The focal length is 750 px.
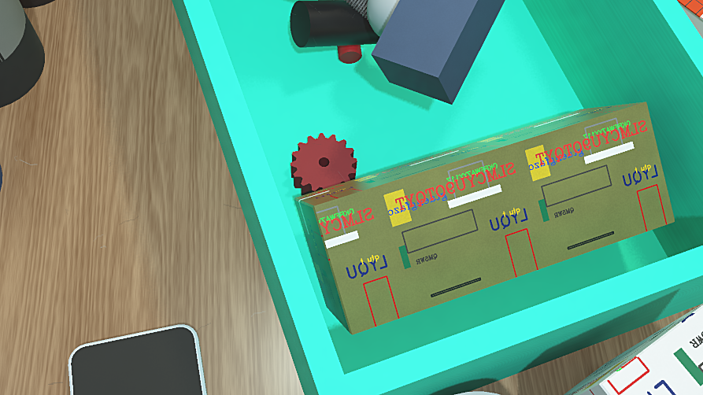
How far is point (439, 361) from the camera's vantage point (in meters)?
0.331

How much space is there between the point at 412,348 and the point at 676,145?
19.6 cm

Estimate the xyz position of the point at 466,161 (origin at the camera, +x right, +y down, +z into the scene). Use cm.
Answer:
(6.1, -1.9, 39.8)

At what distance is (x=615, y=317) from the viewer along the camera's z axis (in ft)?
1.243

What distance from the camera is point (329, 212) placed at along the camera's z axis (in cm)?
38.4

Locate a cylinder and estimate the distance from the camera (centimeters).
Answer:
(329, 24), 48.5 centimeters

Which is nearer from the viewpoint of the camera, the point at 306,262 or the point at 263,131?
the point at 306,262

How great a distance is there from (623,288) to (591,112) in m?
0.137

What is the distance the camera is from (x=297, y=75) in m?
0.528

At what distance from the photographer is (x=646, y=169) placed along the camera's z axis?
0.421m

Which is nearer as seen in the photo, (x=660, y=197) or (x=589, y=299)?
(x=589, y=299)

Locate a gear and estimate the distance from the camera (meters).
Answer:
(322,164), 0.491 meters

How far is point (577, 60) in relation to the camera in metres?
0.517

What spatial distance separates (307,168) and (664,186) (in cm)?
21.1

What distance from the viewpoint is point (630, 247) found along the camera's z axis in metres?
0.486

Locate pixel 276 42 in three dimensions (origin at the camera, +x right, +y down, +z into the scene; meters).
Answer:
(-0.053, -0.111, 0.539)

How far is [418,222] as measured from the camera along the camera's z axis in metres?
0.394

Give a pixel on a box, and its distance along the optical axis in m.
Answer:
[484, 213], 0.402 m
